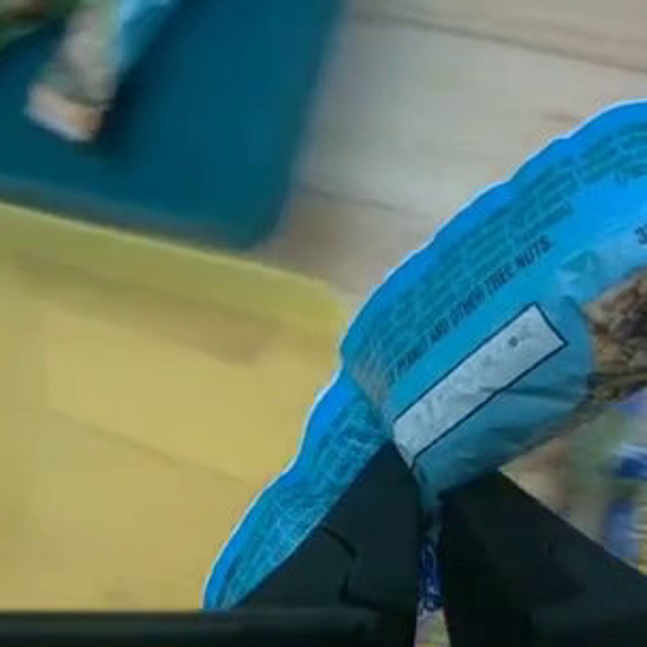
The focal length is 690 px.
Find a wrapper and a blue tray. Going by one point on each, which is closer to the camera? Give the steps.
Wrapper: pixel (611, 259), depth ≈ 7.0 cm
Blue tray: pixel (180, 174), depth ≈ 30.5 cm
Comparison: 7.0 < 30.5
Closer: wrapper
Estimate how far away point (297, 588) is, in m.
0.06
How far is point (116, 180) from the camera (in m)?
0.31
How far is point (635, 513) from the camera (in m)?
0.23
